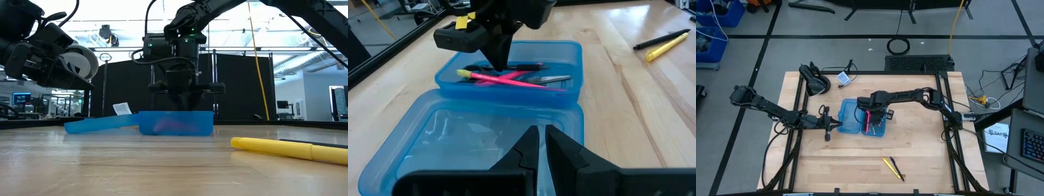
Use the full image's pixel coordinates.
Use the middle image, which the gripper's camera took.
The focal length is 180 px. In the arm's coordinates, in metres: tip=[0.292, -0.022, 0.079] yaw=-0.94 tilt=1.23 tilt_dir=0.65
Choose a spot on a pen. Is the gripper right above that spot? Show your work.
Pen: pixel (522, 67)
Going straight down, the gripper lands at: (540, 189)
Error right in the picture ≈ -0.016 m
Error up in the picture ≈ 0.199 m
Picture right, in the arm's axes = (cos(yaw), sin(yaw)) = (cos(-0.94), sin(-0.94)) = (0.590, -0.808)
Picture up, in the arm's axes = (-sin(yaw), cos(yaw)) = (0.808, 0.590)
Move = error right × picture right + error up × picture up = -0.016 × (0.590, -0.808) + 0.199 × (0.808, 0.590) = (0.151, 0.130) m
Target = tip + move = (0.292, -0.022) + (0.151, 0.130) = (0.443, 0.108) m
Distance to move = √(0.151² + 0.130²) = 0.199 m
Lined up (within 0.02 m)? 0.199 ≥ 0.02, so no
